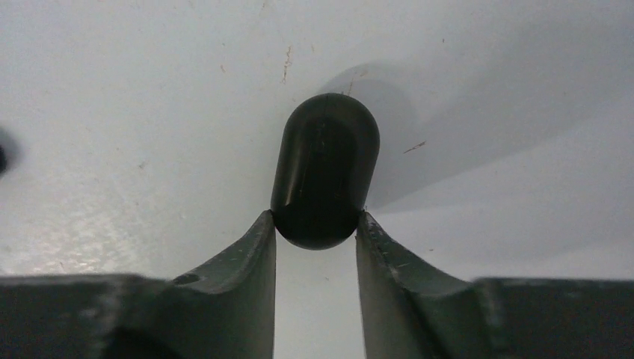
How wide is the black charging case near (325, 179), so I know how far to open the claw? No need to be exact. approx. 0.04m
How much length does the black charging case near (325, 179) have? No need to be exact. approx. 0.06m
